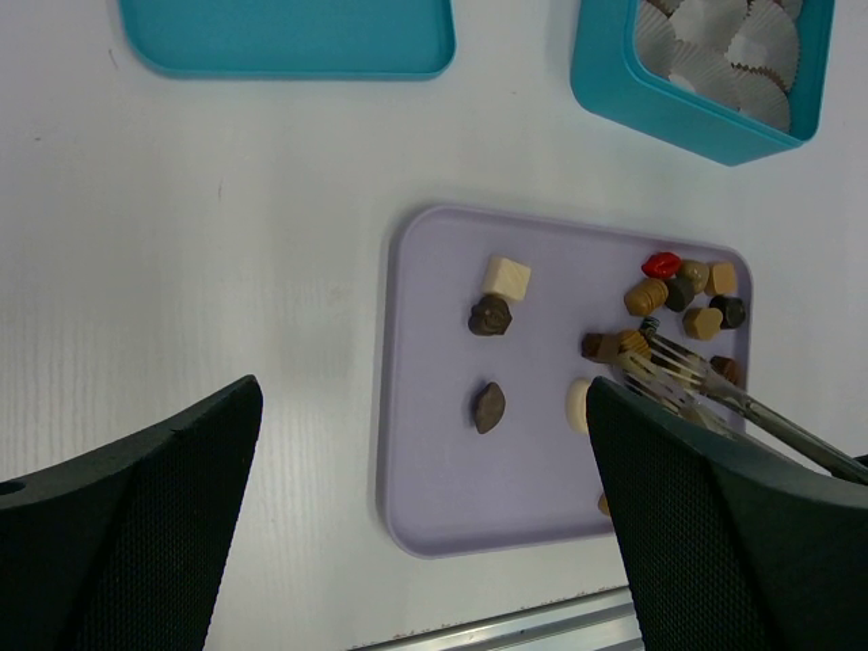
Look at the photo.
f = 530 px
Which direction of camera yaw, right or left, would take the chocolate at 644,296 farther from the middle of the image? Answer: Left.
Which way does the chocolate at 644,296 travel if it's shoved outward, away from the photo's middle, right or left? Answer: Right.
